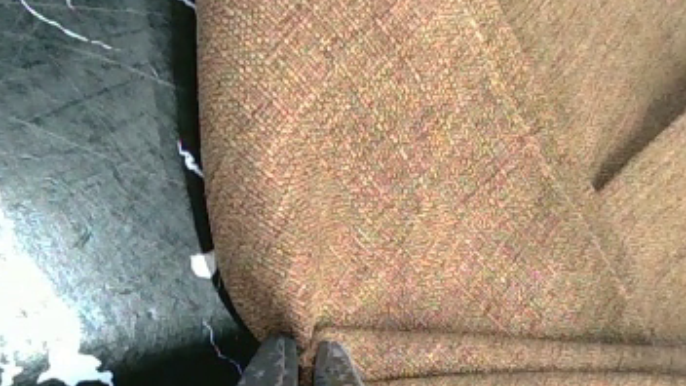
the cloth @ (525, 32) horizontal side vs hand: right
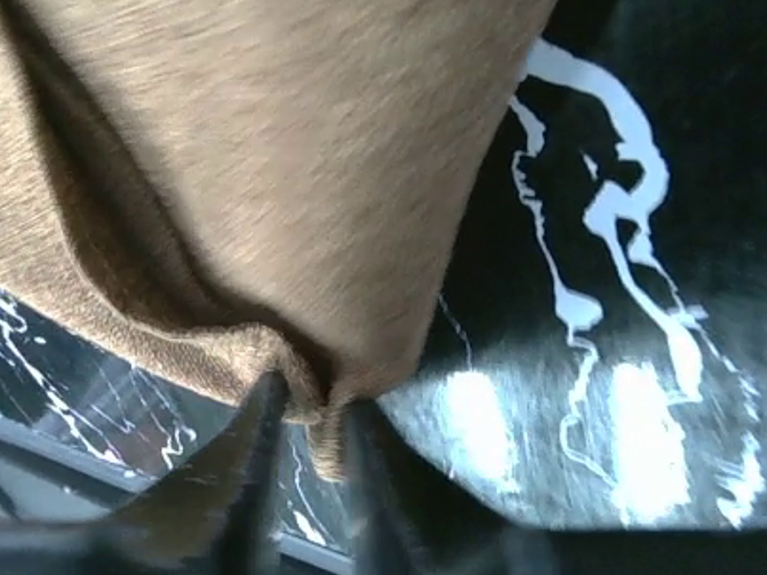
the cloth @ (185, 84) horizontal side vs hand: left
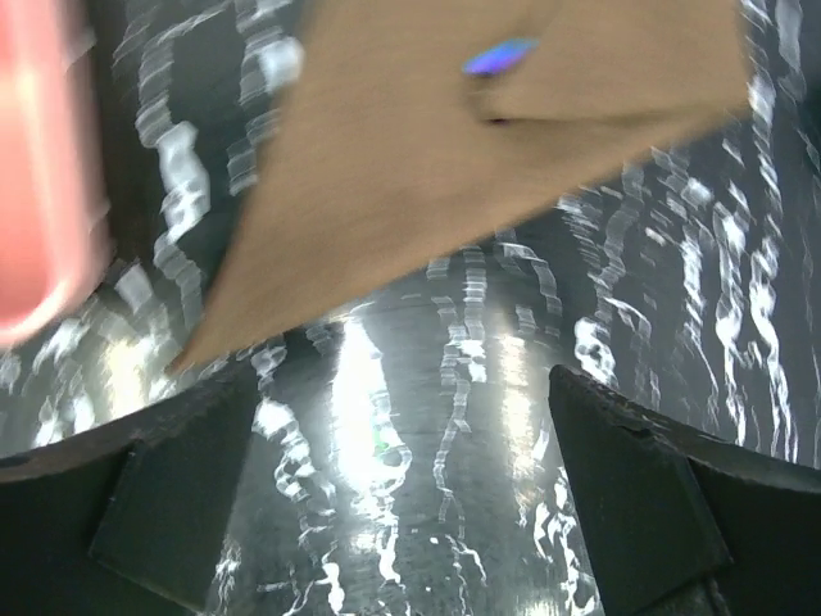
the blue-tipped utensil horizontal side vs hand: right
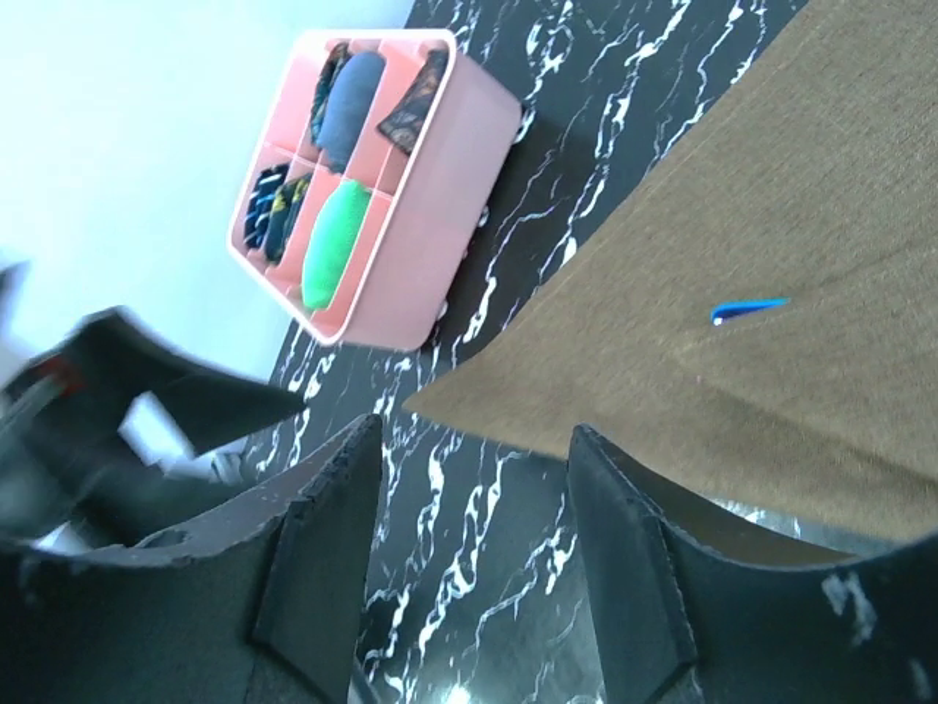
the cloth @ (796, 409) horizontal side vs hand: right
